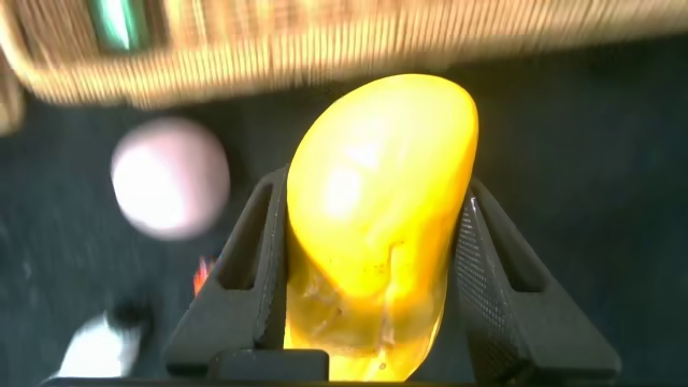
depth order the spot at pixel <62, 319> vs the mango at pixel <376, 204> - farther ... spot at pixel <62, 319>
the mango at pixel <376, 204> / the spot at pixel <62, 319> distance (cm) ... 32.5
the spot at pixel <475, 209> z distance from camera (cm) ... 9.5
the spot at pixel <356, 211> depth estimate (cm) ... 8.9
the spot at pixel <413, 165> distance to camera (cm) ... 8.8
the spot at pixel <320, 242> vs the spot at pixel <166, 231> closest ... spot at pixel <320, 242>
depth at the spot at pixel <71, 333> (cm) ... 28.6
